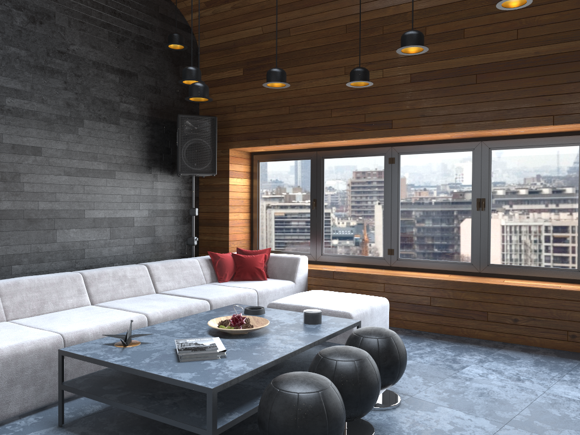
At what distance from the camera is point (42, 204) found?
4.73 m

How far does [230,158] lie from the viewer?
6.30 metres

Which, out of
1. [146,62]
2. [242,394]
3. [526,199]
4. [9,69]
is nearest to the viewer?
[242,394]

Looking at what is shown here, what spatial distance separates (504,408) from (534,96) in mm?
2764

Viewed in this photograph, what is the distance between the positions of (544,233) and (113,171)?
4.44 metres

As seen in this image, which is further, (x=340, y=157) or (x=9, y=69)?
(x=340, y=157)

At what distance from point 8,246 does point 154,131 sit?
6.97 ft

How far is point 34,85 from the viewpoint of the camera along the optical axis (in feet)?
15.2

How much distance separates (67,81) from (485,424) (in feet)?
15.2

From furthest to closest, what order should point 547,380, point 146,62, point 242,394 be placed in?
1. point 146,62
2. point 547,380
3. point 242,394

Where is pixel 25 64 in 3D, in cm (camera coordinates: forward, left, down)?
(458, 241, -138)

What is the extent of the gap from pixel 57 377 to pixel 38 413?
215mm

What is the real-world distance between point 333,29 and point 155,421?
4330 mm

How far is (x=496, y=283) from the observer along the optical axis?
4.68 m

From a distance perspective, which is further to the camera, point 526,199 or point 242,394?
point 526,199

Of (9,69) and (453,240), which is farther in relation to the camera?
(453,240)

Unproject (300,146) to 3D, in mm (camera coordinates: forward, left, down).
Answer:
(5976, -125, -833)

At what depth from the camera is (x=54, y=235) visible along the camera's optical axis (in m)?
4.84

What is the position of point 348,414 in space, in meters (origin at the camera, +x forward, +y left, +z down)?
(2.58, -0.30, 1.02)

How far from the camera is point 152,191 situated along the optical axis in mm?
5886

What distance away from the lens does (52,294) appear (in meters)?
3.79

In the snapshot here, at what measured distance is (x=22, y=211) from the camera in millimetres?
4571

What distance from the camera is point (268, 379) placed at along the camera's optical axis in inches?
113
